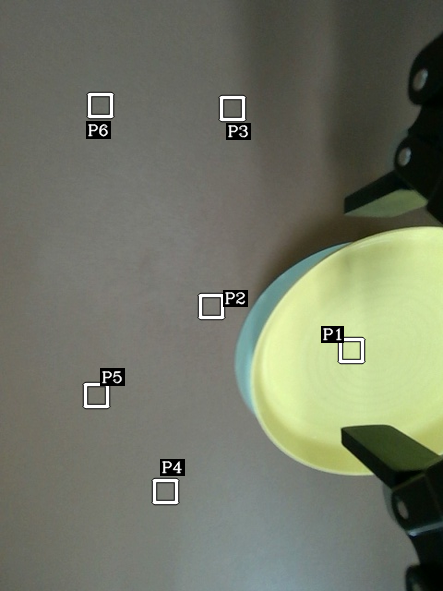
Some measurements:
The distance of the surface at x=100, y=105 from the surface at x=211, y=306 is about 13.5 cm.
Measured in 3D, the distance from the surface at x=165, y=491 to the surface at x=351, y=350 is 20.6 cm.
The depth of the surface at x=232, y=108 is 19.5 cm.
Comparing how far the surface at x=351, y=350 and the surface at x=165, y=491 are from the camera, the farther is the surface at x=165, y=491.
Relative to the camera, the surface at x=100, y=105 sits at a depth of 19.0 cm.
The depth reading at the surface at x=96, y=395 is 26.8 cm.
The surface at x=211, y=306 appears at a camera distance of 24.3 cm.
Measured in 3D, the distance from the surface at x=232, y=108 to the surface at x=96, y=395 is 21.7 cm.
